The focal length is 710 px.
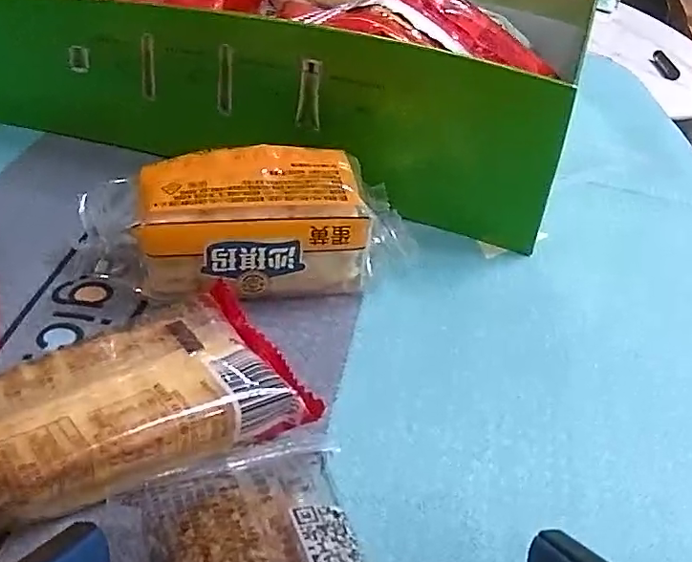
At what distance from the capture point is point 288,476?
14.7cm

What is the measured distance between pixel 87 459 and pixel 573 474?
126 mm

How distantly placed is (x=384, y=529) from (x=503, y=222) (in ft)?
0.45

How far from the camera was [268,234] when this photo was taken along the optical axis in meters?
0.21

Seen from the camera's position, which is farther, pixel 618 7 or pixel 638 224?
pixel 618 7

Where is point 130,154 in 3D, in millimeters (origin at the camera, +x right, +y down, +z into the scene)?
(-95, -58, 303)

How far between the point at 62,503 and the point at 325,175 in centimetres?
12.5

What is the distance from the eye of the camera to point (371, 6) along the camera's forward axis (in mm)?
261

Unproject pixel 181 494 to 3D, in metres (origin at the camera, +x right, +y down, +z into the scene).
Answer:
(-0.036, 0.046, 0.147)

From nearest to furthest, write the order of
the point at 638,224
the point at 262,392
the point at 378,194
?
the point at 262,392
the point at 378,194
the point at 638,224

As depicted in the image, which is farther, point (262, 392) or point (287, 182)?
point (287, 182)

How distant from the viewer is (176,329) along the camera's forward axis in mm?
180

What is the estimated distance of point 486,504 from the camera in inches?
6.75

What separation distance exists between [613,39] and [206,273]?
2.945 ft

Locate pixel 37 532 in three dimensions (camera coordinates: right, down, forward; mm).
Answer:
(-70, 55, 142)

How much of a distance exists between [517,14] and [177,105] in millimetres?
230

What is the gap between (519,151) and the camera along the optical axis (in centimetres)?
24.1

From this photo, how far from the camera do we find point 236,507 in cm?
13.7

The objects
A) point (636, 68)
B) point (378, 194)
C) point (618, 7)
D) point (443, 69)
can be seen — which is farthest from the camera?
point (618, 7)

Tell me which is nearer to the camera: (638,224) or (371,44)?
(371,44)

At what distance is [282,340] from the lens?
0.697ft

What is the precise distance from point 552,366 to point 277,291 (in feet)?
0.29

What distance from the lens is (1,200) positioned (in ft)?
0.88
